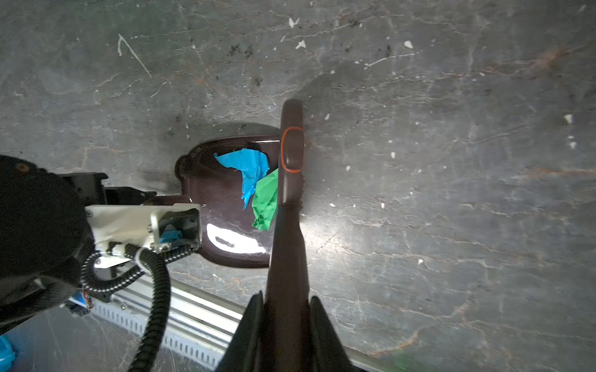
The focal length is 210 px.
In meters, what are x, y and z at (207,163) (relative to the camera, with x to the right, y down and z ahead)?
(-0.105, -0.030, 0.284)

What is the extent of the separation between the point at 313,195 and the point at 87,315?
522mm

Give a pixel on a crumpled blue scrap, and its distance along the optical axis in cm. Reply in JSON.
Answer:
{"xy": [250, 167], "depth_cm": 26.9}

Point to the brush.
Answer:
(290, 151)

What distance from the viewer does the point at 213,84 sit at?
270 mm

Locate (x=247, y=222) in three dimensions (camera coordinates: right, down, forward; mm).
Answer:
(-52, 46, 291)

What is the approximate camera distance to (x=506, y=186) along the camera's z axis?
0.22 m

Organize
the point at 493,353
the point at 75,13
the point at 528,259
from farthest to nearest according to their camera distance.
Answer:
the point at 75,13 > the point at 493,353 > the point at 528,259

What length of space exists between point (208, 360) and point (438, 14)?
551 mm

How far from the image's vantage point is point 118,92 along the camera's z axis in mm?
306

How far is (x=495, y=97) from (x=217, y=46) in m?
0.31

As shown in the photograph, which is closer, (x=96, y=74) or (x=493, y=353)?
(x=493, y=353)

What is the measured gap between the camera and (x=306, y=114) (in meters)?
0.25

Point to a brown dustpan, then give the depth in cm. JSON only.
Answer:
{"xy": [222, 190], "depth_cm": 28.8}

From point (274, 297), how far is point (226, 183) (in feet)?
0.72

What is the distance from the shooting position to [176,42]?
0.27 metres

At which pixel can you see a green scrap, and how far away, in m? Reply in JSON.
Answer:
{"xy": [266, 203], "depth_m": 0.253}

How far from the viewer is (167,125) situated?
0.30m

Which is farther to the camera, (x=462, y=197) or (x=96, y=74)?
(x=96, y=74)

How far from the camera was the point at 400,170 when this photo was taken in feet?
0.78

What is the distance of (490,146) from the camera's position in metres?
0.21
